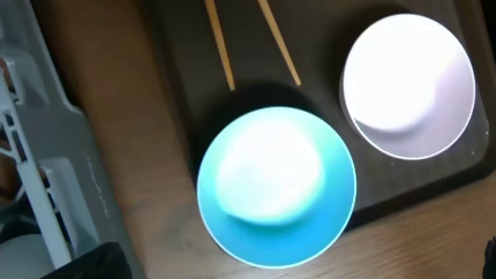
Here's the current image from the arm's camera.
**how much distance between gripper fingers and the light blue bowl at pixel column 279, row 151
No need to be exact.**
23 cm

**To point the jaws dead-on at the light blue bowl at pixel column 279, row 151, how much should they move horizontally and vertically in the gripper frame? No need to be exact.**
2 cm to the left / 9 cm down

